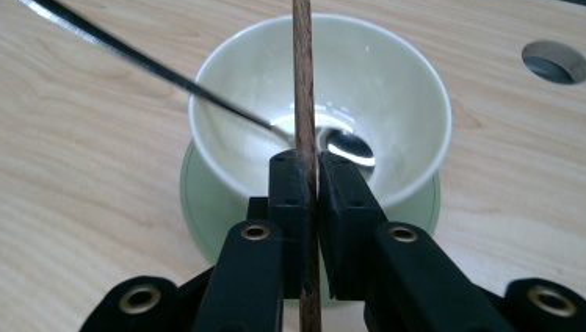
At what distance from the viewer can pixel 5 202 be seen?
0.676 feet

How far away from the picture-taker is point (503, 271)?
0.191 metres

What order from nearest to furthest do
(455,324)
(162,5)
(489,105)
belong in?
1. (455,324)
2. (489,105)
3. (162,5)

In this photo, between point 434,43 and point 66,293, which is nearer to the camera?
point 66,293

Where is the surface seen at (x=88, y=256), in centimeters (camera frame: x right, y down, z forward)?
(-11.7, 5.2, 19.0)

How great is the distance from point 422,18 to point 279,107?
175 millimetres

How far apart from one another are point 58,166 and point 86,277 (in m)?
0.082

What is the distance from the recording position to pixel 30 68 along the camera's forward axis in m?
0.265

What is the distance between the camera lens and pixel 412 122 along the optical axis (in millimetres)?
183

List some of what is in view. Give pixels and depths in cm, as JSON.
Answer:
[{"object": "chopstick", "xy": [303, 75], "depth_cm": 11.5}, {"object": "bowl", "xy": [389, 99], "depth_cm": 19.7}]

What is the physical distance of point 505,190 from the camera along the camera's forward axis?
21.6cm

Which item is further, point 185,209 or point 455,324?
point 185,209

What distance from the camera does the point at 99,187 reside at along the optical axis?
0.212 m

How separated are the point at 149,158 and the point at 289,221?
17.5cm

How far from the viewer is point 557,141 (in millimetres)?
236

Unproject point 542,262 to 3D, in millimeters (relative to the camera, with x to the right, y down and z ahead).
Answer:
(140, 54, 194)

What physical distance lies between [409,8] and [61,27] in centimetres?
30.7

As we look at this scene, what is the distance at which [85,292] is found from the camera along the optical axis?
180 millimetres
